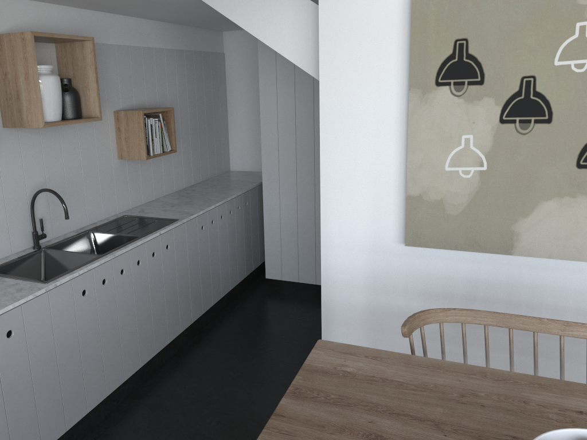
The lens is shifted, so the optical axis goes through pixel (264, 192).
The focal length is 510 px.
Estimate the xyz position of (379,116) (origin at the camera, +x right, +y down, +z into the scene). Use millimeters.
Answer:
(587, -388, 2578)

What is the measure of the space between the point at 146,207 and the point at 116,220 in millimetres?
381

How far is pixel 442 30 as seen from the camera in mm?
2327

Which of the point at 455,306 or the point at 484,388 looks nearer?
the point at 484,388

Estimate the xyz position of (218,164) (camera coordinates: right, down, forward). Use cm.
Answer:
(-46, -28, 507)

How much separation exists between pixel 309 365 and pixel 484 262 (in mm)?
1323

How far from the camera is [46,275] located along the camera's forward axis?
287 centimetres

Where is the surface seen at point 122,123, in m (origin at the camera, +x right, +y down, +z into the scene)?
(-1.00, -0.49, 3.57)

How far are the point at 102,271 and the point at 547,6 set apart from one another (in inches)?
96.9

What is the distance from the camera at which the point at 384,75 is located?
8.28ft

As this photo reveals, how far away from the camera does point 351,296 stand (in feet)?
9.33

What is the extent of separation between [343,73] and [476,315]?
1.36m

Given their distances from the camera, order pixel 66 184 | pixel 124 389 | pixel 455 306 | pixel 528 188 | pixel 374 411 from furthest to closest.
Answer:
pixel 66 184 > pixel 124 389 > pixel 455 306 > pixel 528 188 > pixel 374 411

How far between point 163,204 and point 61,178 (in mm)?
908

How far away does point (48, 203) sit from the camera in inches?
121

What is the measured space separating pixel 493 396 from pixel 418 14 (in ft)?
5.50

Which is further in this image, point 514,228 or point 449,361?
point 514,228

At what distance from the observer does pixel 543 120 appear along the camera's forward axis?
2248 millimetres

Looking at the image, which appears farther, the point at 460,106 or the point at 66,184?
the point at 66,184

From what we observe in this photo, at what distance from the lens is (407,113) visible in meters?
2.52

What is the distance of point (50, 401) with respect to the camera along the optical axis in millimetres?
2420

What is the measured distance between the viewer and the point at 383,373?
1.58 metres

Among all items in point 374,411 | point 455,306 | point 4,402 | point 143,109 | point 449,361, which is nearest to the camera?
point 374,411
